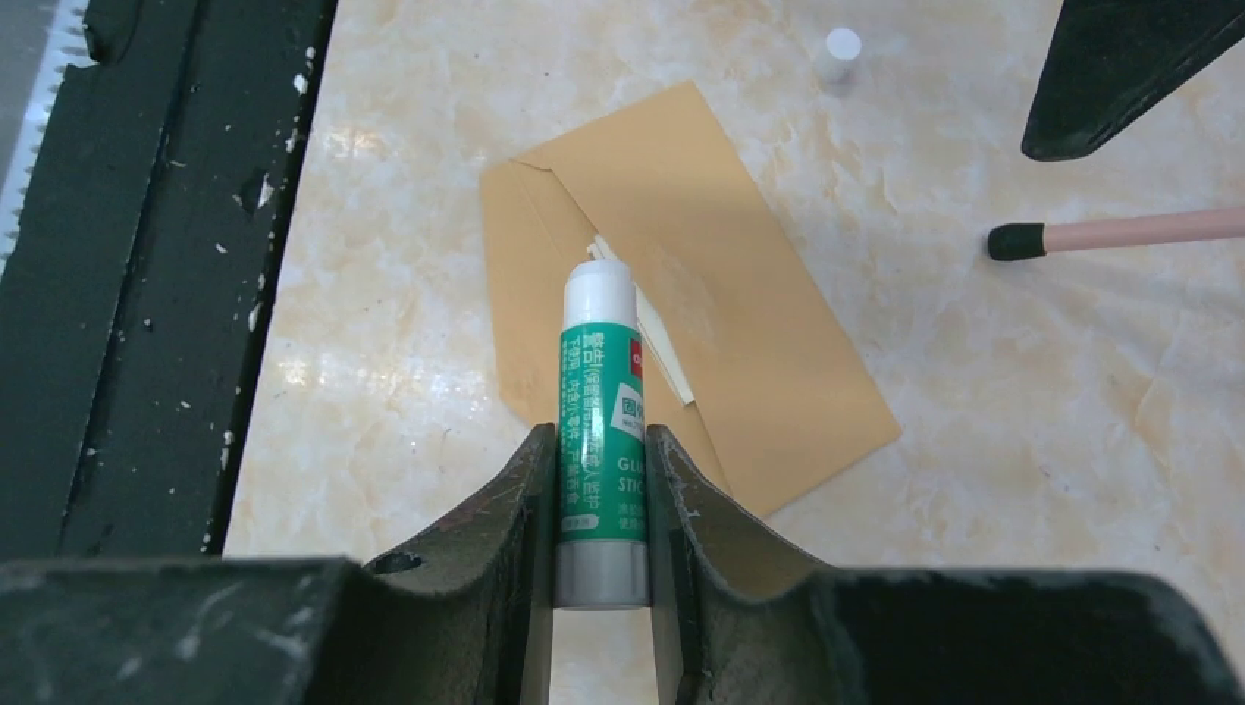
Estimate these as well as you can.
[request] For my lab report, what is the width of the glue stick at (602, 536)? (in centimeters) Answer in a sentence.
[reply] I'd put it at 1.7 centimetres.
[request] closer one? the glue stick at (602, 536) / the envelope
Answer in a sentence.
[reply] The glue stick is closer.
